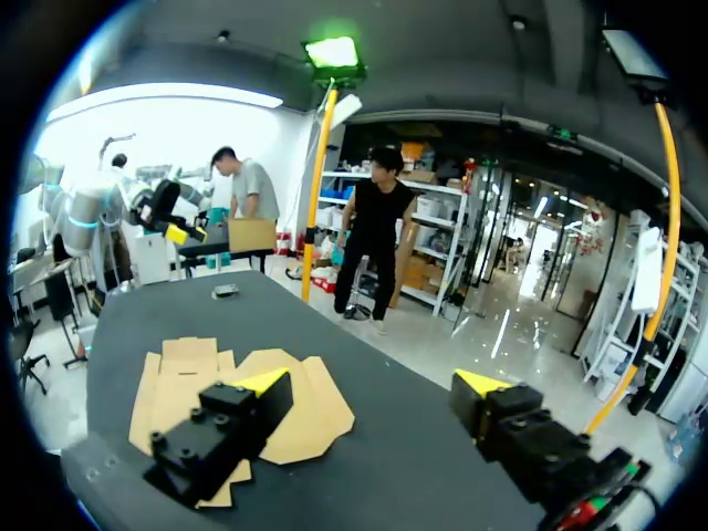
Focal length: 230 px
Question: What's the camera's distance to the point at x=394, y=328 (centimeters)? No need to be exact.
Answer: Somewhere near 218 cm.

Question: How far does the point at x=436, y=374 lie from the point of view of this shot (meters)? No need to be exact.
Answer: The camera is 1.61 m from the point at x=436, y=374.

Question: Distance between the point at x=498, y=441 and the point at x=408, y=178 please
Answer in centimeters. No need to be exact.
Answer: About 274 cm, straight-line.

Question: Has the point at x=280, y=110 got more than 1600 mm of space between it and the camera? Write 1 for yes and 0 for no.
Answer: 1

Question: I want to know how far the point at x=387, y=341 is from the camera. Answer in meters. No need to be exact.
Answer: Maybe 1.95 m.

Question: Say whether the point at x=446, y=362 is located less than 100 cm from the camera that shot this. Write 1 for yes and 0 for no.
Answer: 0

